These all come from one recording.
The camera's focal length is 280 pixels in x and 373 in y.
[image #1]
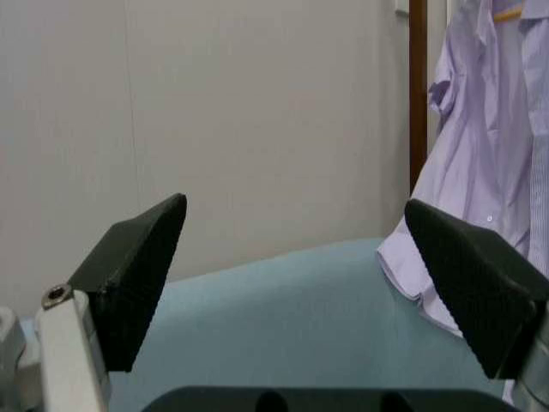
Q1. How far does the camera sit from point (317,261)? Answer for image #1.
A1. 65cm.

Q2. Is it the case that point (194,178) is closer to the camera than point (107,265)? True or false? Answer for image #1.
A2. False.

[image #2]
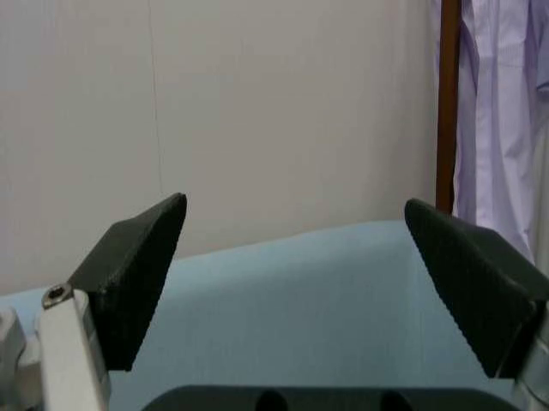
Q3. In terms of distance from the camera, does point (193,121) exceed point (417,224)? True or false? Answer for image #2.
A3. True.

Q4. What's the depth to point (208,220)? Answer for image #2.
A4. 65cm.

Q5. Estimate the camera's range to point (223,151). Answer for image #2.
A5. 65cm.

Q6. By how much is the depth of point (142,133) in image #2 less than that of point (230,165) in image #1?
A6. 9cm.

